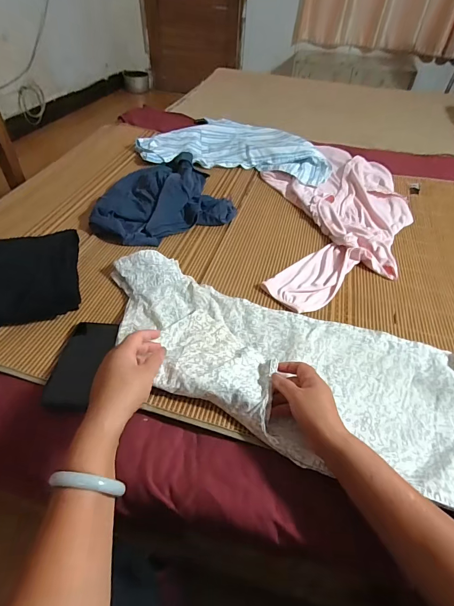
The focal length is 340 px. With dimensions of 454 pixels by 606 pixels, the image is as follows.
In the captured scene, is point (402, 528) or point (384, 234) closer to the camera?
point (402, 528)

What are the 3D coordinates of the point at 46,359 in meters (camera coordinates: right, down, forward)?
(-0.280, 0.088, 0.528)

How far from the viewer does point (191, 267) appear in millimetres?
727

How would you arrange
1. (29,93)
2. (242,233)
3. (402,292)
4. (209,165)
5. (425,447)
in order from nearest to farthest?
(425,447), (402,292), (242,233), (209,165), (29,93)

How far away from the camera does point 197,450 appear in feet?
1.543

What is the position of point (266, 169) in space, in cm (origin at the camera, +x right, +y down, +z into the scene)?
(12.4, -42.0, 107.2)

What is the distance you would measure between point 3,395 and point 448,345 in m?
0.743

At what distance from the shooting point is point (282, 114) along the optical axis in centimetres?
166.2

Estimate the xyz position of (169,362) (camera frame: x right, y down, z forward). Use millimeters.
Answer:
(-86, 88, 510)

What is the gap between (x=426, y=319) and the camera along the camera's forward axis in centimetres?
68.0

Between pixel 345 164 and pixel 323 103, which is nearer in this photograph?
pixel 345 164

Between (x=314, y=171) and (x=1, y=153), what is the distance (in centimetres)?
118.2

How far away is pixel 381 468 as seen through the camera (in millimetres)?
379

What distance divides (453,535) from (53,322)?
1.986 ft

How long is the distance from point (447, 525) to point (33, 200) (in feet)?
3.190

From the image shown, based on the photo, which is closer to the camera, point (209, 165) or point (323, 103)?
point (209, 165)

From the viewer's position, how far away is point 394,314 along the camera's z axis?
680mm

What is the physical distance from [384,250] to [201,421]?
0.573 meters

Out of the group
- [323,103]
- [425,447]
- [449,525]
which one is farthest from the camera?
[323,103]

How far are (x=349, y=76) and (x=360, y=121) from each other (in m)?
1.039

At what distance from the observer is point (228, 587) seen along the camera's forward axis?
659mm

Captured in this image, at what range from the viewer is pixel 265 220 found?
0.894 m

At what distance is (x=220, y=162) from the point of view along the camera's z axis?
1.079 meters
